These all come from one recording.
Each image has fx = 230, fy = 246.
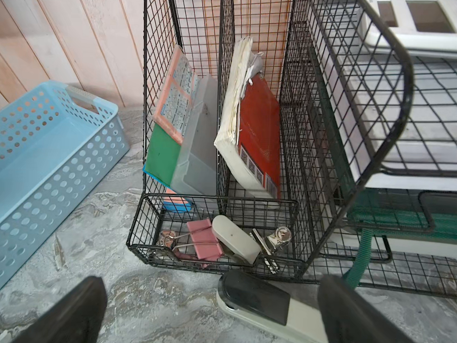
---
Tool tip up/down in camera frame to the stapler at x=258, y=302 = Down.
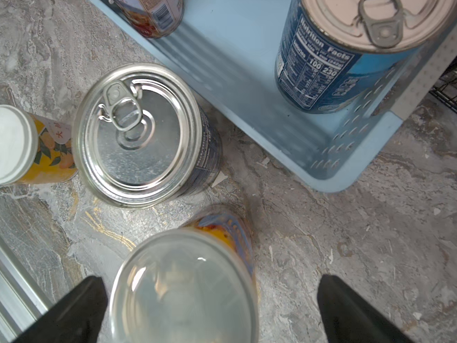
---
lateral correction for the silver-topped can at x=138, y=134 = 5.0 cm to the left.
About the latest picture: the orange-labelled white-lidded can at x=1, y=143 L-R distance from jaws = 18.8 cm to the left.
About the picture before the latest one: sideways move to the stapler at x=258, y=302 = 3.9 cm to the right.
